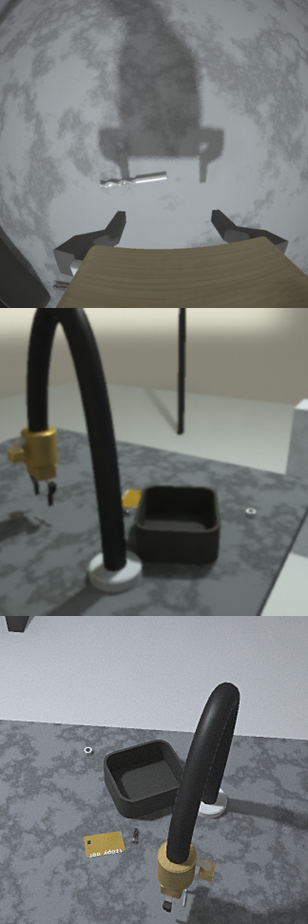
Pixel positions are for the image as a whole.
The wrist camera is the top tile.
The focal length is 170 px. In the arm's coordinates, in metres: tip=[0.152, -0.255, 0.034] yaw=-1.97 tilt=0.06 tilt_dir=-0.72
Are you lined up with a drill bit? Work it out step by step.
Drill bit: at (135, 180)
Where the gripper would land: (165, 202)
Error right in the image ≈ -0.026 m
Error up in the image ≈ 0.021 m
Image right, in the arm's axes = (cos(yaw), sin(yaw)) = (cos(-1.97), sin(-1.97)) = (-0.389, -0.921)
Image up, in the arm's axes = (-sin(yaw), cos(yaw)) = (0.921, -0.389)
Move = error right * image right + error up * image up = -0.026 * (-0.389, -0.921) + 0.021 * (0.921, -0.389) = (0.029, 0.016) m
New position = tip + move = (0.152, -0.255) + (0.029, 0.016) = (0.181, -0.239) m
Length of the move = sqrt(0.029^2 + 0.016^2) = 0.033 m
Lined up (within 0.02 m)? 0.033 >= 0.02, so no
